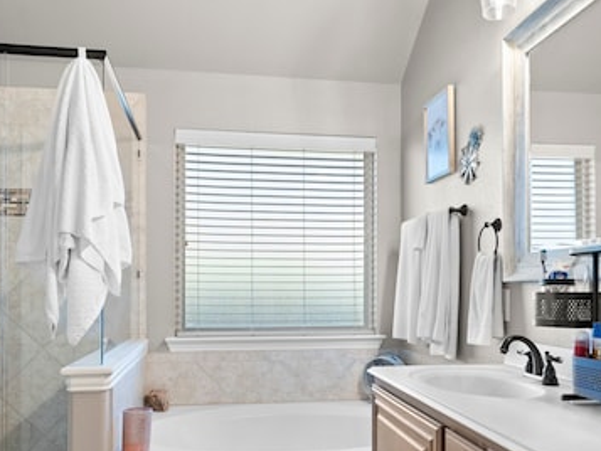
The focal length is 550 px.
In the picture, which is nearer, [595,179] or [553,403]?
[553,403]

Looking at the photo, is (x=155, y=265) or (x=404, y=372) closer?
(x=404, y=372)

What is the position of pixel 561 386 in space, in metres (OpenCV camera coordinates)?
(0.74, 0.46, 1.53)

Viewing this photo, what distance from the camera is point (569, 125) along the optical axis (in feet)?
5.75

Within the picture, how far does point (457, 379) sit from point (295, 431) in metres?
1.36

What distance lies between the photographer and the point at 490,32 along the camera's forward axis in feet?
7.33

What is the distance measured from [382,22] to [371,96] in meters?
0.42

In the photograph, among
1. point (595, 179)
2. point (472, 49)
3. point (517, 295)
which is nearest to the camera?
point (595, 179)

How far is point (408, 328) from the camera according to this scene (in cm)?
264

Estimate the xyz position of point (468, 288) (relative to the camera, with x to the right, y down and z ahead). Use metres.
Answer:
(0.71, 0.27, 2.32)

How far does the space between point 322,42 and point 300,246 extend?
110cm

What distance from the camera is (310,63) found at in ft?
10.2

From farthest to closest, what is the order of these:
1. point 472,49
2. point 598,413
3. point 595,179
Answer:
point 472,49, point 595,179, point 598,413

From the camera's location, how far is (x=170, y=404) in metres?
2.87

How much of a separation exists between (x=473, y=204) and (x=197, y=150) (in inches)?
60.9

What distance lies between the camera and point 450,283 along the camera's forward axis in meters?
2.34

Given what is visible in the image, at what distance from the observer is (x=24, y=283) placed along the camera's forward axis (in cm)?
219

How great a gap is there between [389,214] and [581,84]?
1597mm

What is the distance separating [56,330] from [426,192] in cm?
186

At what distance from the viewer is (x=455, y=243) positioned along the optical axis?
2.35 metres

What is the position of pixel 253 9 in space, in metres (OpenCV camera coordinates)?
(-0.24, -1.08, 2.89)

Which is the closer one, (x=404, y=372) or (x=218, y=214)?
(x=404, y=372)

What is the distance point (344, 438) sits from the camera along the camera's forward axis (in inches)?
111
